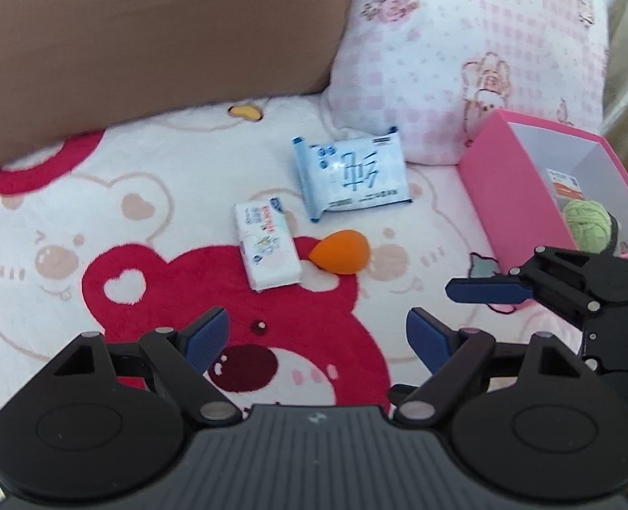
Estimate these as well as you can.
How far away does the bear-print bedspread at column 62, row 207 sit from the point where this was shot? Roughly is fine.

264 mm

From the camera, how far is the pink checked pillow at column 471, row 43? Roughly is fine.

323 mm

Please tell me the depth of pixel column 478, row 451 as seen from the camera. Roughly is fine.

48 mm

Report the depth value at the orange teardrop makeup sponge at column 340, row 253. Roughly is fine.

290 mm

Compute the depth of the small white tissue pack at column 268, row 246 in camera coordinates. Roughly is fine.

282 mm

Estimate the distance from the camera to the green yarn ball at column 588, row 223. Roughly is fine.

328 mm

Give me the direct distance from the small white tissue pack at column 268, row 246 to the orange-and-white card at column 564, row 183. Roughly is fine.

440 mm

